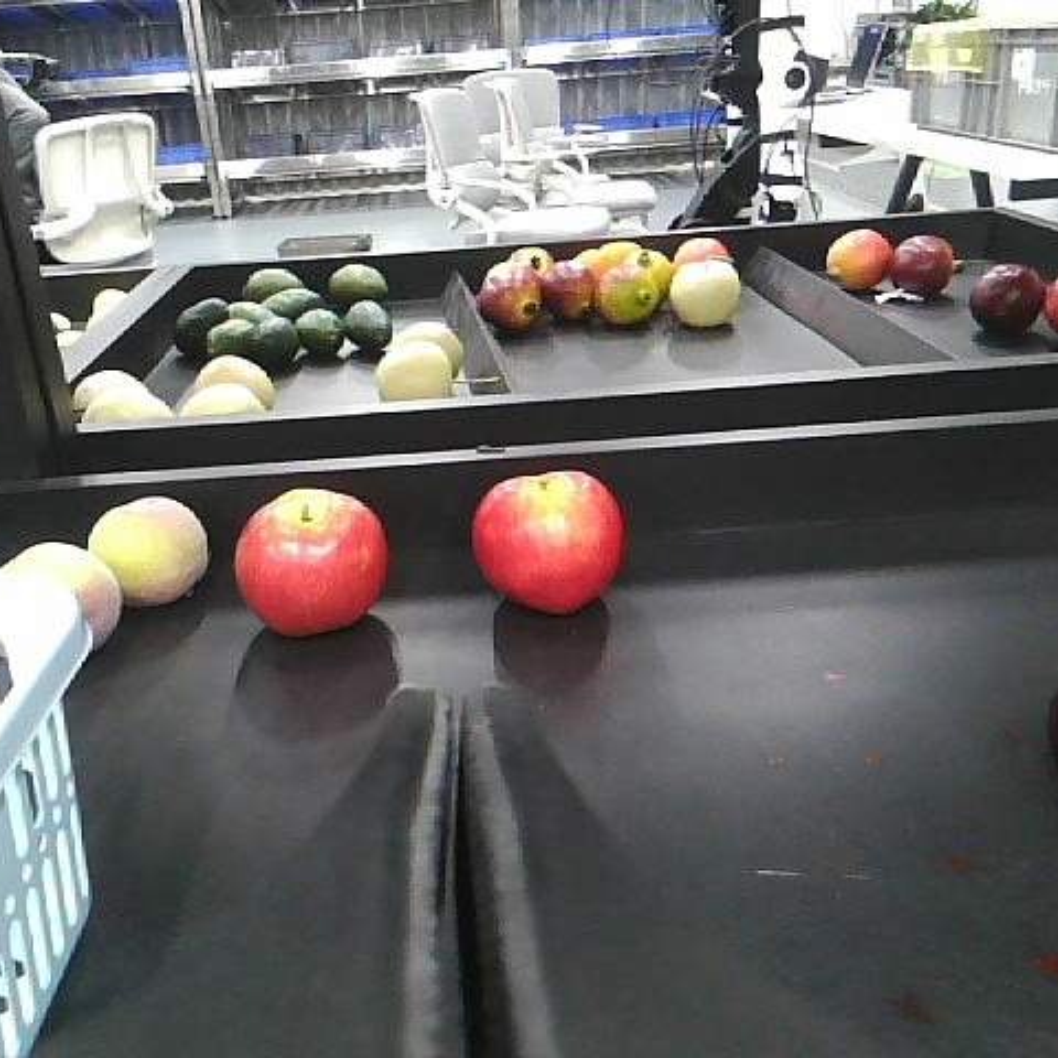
Query: Pretend the robot grabs the dark apple near (x=1003, y=303) and brings it to the big apple near (x=314, y=552). Does the gripper carry it left or right in the frame?
Result: Left
Query: Does the width of the big apple near (x=314, y=552) exceed 2 inches?
Result: Yes
Query: Which way does the dark apple near (x=1003, y=303) need to move relative to the camera to reach the big apple near (x=314, y=552), farther or closer?
Result: Closer
Query: Tell me whether the big apple near (x=314, y=552) needs to go down or up in the image to reach the dark apple near (x=1003, y=303).
Result: Up
